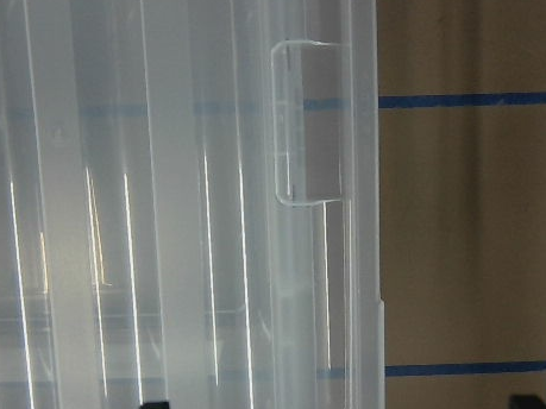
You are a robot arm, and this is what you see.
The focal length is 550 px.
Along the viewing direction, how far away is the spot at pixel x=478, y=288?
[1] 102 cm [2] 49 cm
2
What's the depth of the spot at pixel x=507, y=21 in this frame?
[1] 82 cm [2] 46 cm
2
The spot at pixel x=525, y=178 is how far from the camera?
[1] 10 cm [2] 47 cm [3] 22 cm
2
